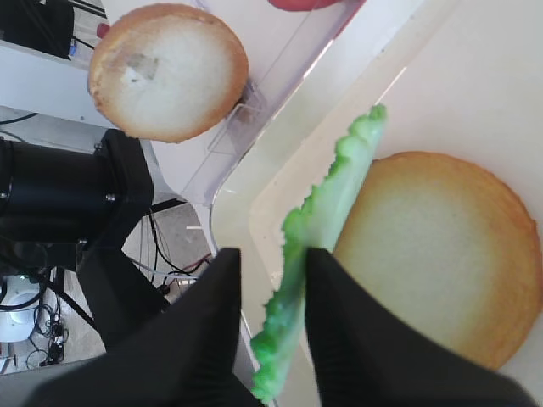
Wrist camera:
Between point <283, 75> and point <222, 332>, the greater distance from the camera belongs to point <283, 75>.
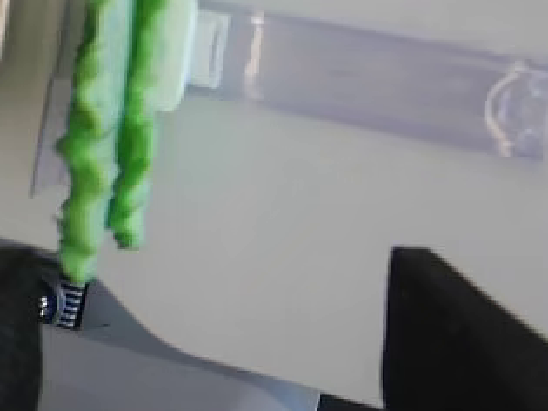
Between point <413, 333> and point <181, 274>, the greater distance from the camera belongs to point <181, 274>.
